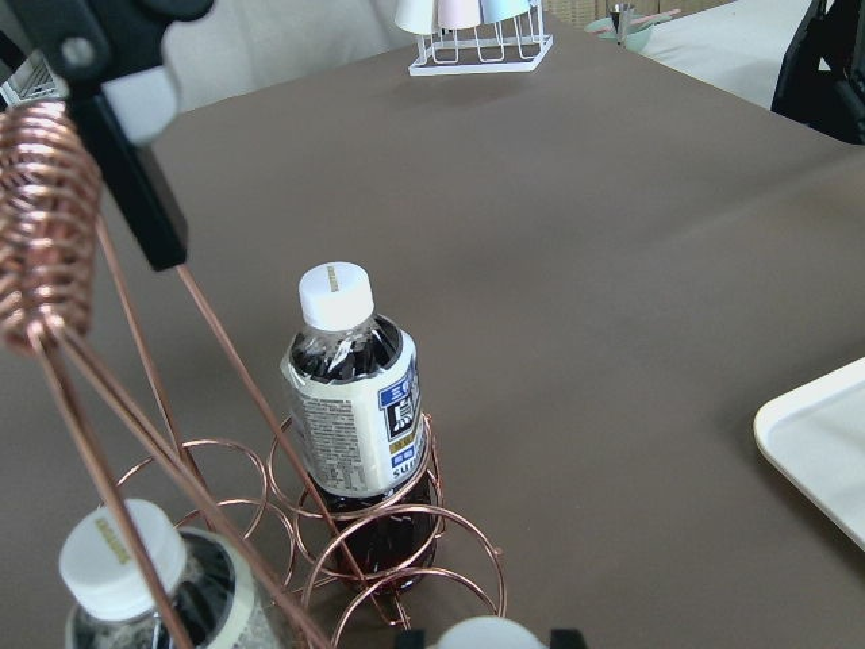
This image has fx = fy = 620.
If I put my fingers on the right side of the bottle cap located at (x=334, y=290), from the camera's view, are they between the bottle cap located at (x=334, y=290) and the coil?

No.

If paper is unrolled rightward across the image from beyond both, which of the coil or the bottle cap located at (x=334, y=290) vanishes under it second?

The bottle cap.

Starting at the camera, which would the arm touch after the longer straight move, the coil or the bottle cap located at (x=334, y=290)?

The bottle cap.

